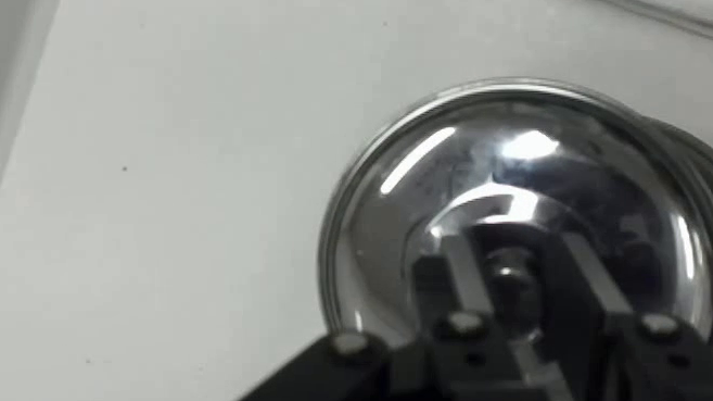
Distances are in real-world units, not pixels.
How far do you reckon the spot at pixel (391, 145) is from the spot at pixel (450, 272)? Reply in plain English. Around 4.4 centimeters, point to point.
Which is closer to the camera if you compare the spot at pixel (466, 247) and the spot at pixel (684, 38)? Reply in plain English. The closer one is the spot at pixel (466, 247).
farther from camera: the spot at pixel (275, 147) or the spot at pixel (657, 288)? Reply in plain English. The spot at pixel (275, 147), by depth.
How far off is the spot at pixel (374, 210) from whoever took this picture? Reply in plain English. It's 19.0 centimeters away.
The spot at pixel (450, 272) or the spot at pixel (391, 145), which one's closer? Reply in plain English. Looks like the spot at pixel (450, 272).
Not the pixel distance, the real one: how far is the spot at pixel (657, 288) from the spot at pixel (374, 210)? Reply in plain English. It comes to 6.6 centimeters.
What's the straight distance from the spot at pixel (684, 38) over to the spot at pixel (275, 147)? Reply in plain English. Around 14.9 centimeters.
